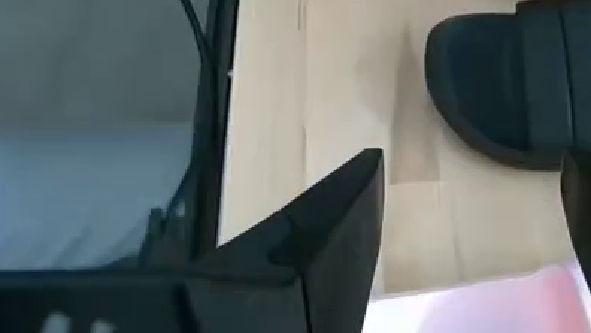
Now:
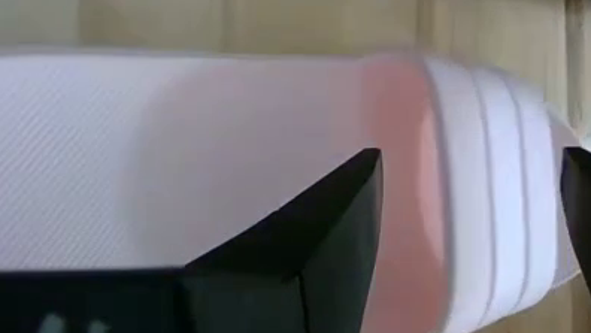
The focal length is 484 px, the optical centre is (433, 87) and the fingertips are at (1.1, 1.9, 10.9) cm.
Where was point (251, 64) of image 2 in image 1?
[468, 288]
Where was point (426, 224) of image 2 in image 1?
out of view
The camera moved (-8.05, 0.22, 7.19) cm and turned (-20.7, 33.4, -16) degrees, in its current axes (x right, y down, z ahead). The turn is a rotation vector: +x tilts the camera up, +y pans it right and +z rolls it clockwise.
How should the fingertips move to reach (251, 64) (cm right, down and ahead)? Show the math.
Same point in image 1: (468, 288)
Lens distortion: small
With the camera's turn undone = (468, 288) rotated by (20.7, -33.4, 16) degrees = (132, 76)
Parallax in x = 132 - 251 = -119 px
Pixels from centre = 132 - 433 = -301 px
Depth = (focal length * move right - pixels from centre * move ahead) / parallax = (484 * (-8.05) - (-301) * 7.19) / (-119) = (-3896.2 - (-2164.19)) / (-119) = -1732.01 / (-119) = 14.6 cm
Right of the camera = (x - centre x) * depth / focal length = (251 - 433) * 14.6 / 484 = -5.5 cm
Down from the camera = (y - centre y) * depth / focal length = (64 - 87) * 14.6 / 484 = -0.7 cm
Offset = (right, down, depth) - fingertips = (-5.5, -0.7, 14.6) - (1.1, 1.9, 10.9) = (-6.6, -2.6, 3.7) cm
Between the fingers? no
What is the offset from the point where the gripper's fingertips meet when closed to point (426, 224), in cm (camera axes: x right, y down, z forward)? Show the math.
Same point in image 1: out of view, so can't triangulate
Depth ~ 14.6 cm
Right of the camera = (x - centre x) * depth / focal length = (426 - 433) * 14.6 / 484 = -0.2 cm
Down from the camera = (y - centre y) * depth / focal length = (224 - 87) * 14.6 / 484 = 4.1 cm
Offset = (right, down, depth) - fingertips = (-0.2, 4.1, 14.6) - (1.1, 1.9, 10.9) = (-1.3, 2.2, 3.7) cm
Between the fingers? no
